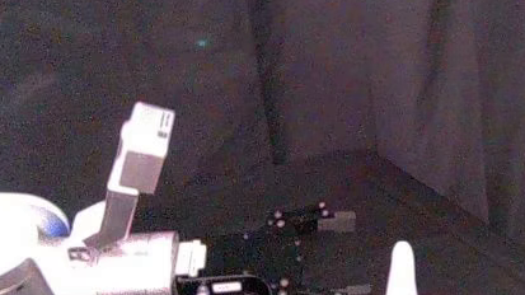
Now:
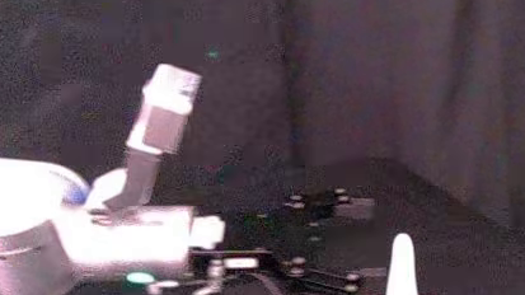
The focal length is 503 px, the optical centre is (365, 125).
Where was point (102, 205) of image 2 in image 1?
[82, 243]
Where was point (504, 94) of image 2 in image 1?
[480, 82]
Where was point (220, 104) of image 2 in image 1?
[194, 104]
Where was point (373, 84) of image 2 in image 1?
[349, 76]
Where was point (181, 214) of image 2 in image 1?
[163, 242]
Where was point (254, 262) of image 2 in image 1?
[240, 285]
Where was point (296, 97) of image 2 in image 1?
[272, 92]
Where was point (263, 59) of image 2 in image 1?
[237, 55]
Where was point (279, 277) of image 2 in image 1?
out of view
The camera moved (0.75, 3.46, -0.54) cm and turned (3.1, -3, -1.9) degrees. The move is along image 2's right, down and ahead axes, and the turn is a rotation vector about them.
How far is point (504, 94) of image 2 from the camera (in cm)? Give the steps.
Match in image 1: (480, 82)
Lens distortion: small
With the camera's turn undone = (480, 82) rotated by (-3.1, 3, 1.9) degrees = (509, 113)
Parallax in y = 113 - 94 = 19 px
Pixels from centre = 113 - 125 = -12 px
Depth = (focal length · move down - pixels from centre · move ahead) / parallax = (503 · 3.46 - (-12) · (-0.54)) / 19 = (1740.38 - 6.48) / 19 = 1733.9 / 19 = 91.3 cm
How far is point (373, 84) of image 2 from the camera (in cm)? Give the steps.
Match in image 1: (349, 76)
Lens distortion: small
With the camera's turn undone = (349, 76) rotated by (-3.1, 3, 1.9) degrees = (377, 103)
Parallax in y = 103 - 84 = 19 px
Pixels from centre = 103 - 125 = -22 px
Depth = (focal length · move down - pixels from centre · move ahead) / parallax = (503 · 3.46 - (-22) · (-0.54)) / 19 = (1740.38 - 11.88) / 19 = 1728.5 / 19 = 91.0 cm
